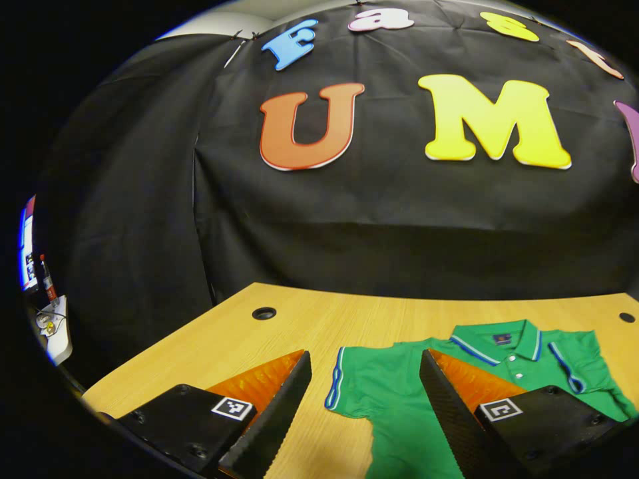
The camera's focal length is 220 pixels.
Prompt: 0.6 m: is the wooden table near (x=230, y=338) farther than that from the camera?
Response: Nope.

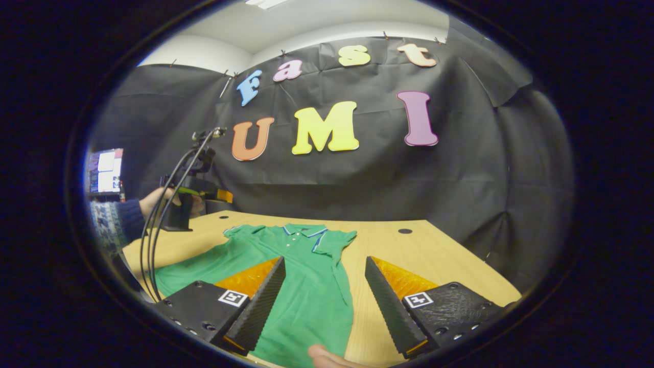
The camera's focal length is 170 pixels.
Prompt: 0.18 m: is the shirt near (x=301, y=286) farther than that from the camera?
Response: Yep.

